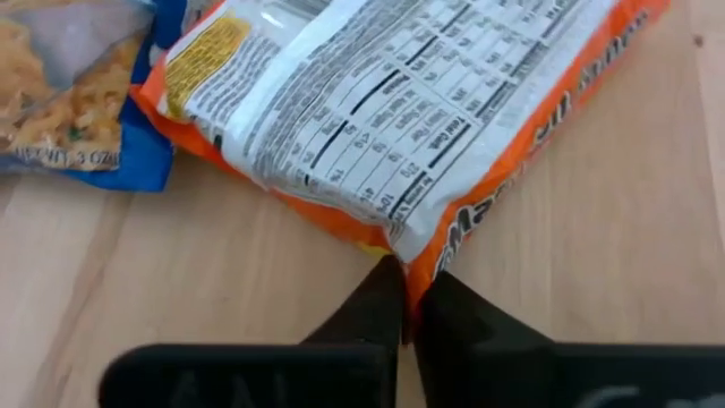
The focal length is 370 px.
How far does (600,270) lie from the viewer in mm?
102

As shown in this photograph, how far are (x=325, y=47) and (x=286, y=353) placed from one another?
0.079 m

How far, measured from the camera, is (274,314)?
0.353 feet

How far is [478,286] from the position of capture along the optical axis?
0.104 metres

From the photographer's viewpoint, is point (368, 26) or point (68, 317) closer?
point (368, 26)

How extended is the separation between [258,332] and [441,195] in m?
0.068

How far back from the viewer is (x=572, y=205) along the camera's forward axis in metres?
0.108

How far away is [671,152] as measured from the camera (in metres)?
0.110

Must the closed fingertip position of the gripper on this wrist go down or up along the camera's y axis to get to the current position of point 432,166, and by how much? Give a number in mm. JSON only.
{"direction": "up", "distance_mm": 27}

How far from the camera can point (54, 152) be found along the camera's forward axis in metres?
0.094

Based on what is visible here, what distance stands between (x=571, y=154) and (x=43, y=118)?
14.8 cm

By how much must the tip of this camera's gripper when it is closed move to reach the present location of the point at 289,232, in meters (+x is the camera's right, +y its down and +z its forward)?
(-0.034, -0.010, 0.005)

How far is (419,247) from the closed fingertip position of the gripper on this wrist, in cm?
3.5

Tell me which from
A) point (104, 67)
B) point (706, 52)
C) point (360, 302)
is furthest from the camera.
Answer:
point (706, 52)

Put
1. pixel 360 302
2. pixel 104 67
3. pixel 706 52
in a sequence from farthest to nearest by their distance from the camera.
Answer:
pixel 706 52 > pixel 104 67 > pixel 360 302

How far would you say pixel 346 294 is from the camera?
10.7cm

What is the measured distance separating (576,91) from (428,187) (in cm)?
4.5

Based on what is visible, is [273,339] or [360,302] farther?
[273,339]

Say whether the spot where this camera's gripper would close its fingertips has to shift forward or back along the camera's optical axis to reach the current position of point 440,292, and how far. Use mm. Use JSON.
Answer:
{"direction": "back", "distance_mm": 32}

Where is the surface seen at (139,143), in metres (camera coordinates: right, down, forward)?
(-0.063, -0.018, 0.102)

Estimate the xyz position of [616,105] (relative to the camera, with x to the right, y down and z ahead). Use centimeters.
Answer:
(8.1, -3.2, 11.6)

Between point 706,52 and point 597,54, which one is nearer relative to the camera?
point 597,54

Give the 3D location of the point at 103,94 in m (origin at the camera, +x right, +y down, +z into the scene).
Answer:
(-0.070, -0.030, 0.098)

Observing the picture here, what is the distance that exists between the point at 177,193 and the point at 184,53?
46 millimetres

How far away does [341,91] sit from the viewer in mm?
87

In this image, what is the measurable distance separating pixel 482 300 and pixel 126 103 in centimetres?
10.7

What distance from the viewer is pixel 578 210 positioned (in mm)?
107
